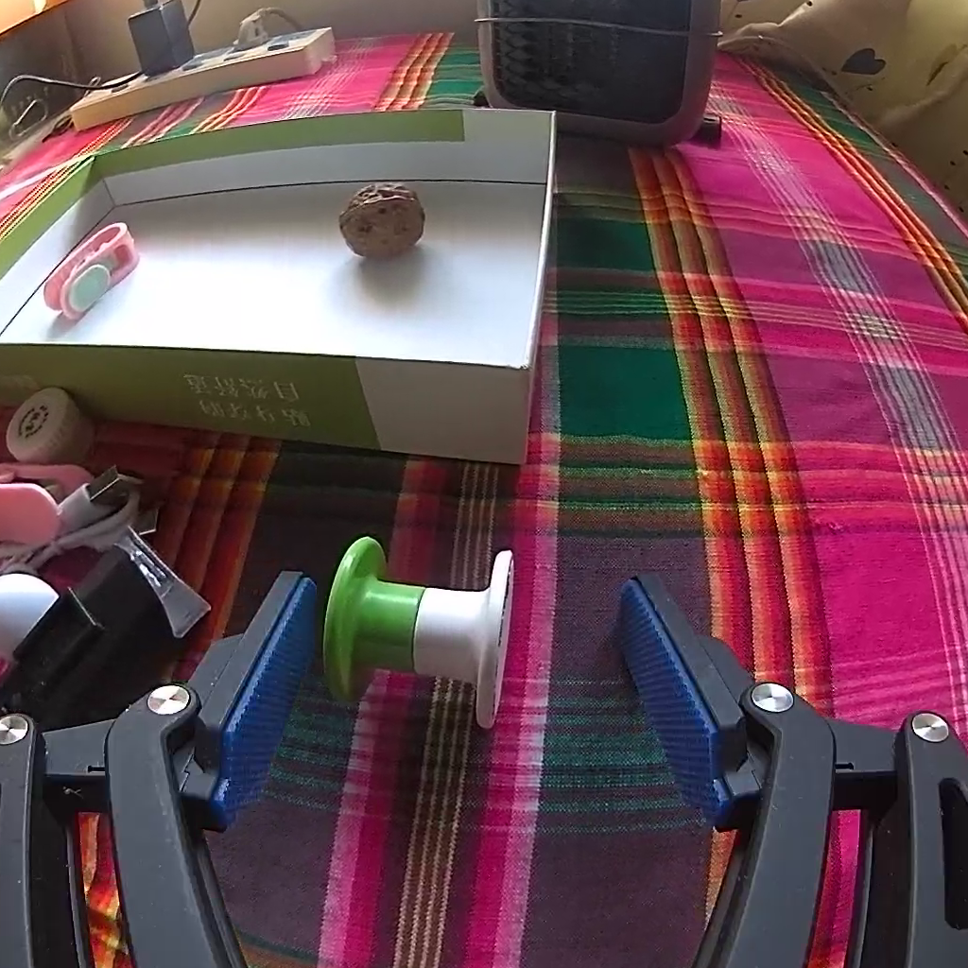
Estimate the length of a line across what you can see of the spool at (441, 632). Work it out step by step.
Actual span: about 3.2 cm
Opposite edges: (325, 618), (507, 640)
Span in the image = sqrt((507 - 325)^2 + (640 - 618)^2) = 183 px
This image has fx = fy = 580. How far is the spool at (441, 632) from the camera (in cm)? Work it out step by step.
Depth = focal length * actual span / span in the image = 580 * 3.2 / 183 = 10.1 cm
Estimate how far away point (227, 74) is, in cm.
37.8
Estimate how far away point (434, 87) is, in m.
0.334
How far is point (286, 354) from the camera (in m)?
0.127
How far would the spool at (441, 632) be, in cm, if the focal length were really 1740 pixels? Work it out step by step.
Depth = focal length * actual span / span in the image = 1740 * 3.2 / 183 = 30.4 cm
